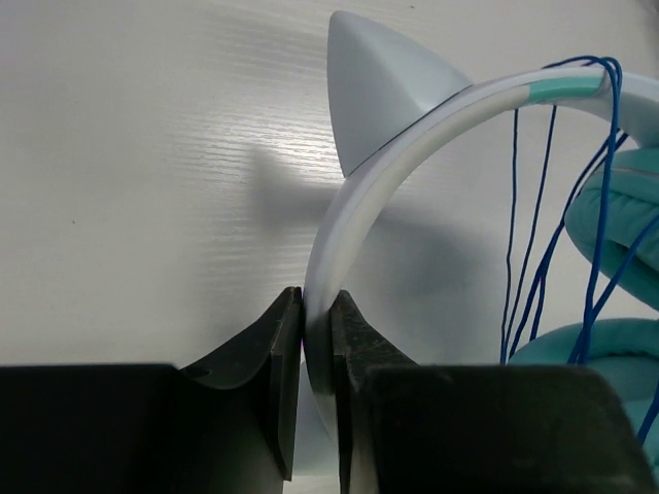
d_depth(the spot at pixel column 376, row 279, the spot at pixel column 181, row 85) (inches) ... 1.4
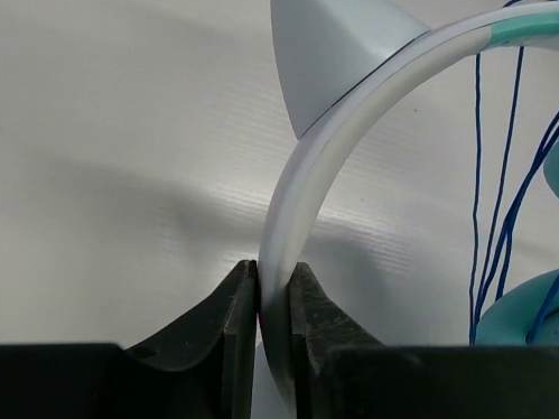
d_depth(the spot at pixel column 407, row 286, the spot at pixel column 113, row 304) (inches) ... 2.1
